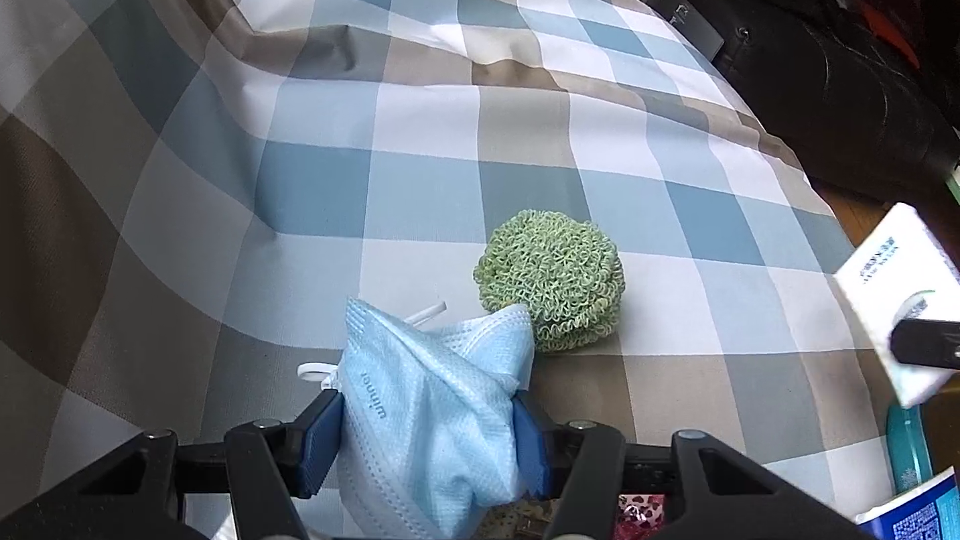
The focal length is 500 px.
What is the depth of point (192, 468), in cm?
8.8
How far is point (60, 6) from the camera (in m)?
0.132
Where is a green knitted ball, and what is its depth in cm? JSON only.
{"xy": [552, 281], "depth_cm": 19.4}
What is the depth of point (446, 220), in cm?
26.4
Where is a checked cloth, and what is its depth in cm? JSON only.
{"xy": [425, 130], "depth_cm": 29.3}
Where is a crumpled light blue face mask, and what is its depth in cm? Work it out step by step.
Location: (431, 418)
Endpoints: (344, 422), (513, 414)
Span in pixels = √((513 - 344)² + (422 - 414)²) = 169 px
Real span ≈ 4.7 cm
Distance = focal length × real span / span in pixels = 500 × 4.7 / 169 = 13.9 cm
